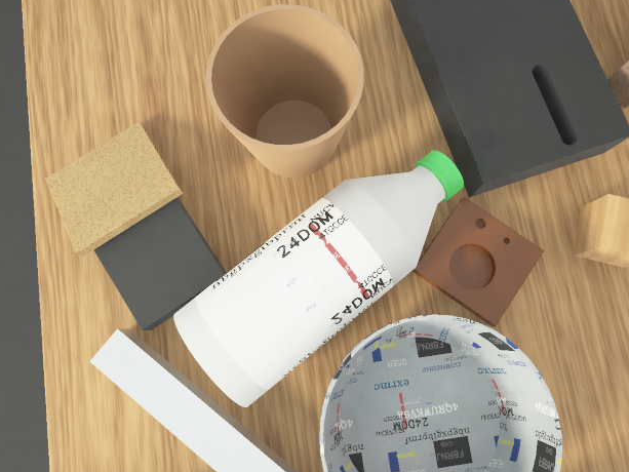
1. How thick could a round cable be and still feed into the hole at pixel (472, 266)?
1.2in.
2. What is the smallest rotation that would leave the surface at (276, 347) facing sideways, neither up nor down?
55 degrees.
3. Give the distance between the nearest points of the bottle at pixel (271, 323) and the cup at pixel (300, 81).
0.8in.
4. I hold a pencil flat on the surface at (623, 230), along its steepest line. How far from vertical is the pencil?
90 degrees.
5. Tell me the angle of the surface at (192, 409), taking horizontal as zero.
0 degrees.
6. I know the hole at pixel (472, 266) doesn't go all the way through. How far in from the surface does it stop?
0.3in.
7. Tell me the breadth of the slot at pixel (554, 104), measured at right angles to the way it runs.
0.4in.
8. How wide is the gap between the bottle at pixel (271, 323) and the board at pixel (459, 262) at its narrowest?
0.4in.
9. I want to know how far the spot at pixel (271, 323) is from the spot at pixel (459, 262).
5.6in.
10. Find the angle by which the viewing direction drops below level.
79 degrees.
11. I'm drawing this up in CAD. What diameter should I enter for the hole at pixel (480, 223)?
0.3in.
